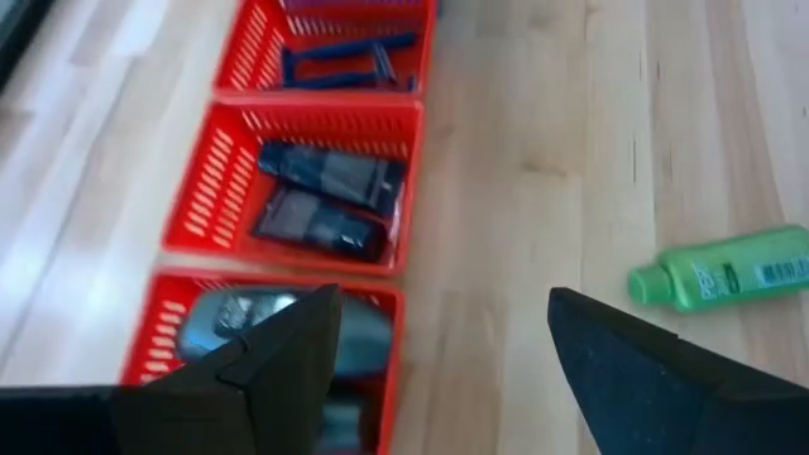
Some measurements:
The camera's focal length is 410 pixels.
In this image, how far are the gripper's fingertips from the green tube (cm)? Reply in plain English.
Roughly 20.5 cm.
